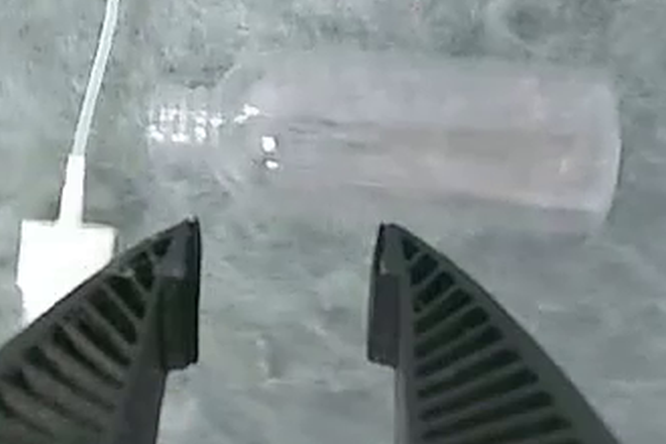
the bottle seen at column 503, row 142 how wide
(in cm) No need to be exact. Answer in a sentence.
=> The breadth of the bottle seen at column 503, row 142 is about 5 cm.
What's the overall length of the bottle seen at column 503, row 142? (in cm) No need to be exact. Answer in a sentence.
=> Tip to tip, the bottle seen at column 503, row 142 measures about 13 cm.
